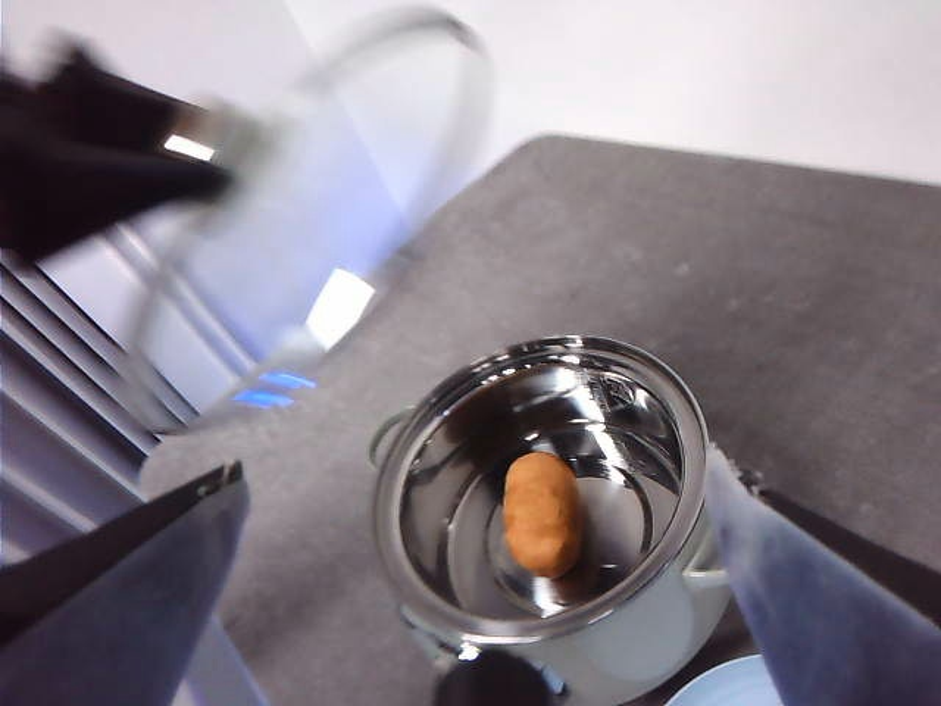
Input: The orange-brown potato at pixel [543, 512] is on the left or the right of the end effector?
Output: Right.
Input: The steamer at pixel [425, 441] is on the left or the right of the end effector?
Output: Left.
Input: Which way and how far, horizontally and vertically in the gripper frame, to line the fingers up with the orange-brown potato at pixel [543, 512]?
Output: Right by 0.043 metres / down by 0.196 metres.
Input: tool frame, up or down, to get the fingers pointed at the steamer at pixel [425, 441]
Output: Down.
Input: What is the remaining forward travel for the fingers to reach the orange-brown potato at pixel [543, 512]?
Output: 0.269 metres.
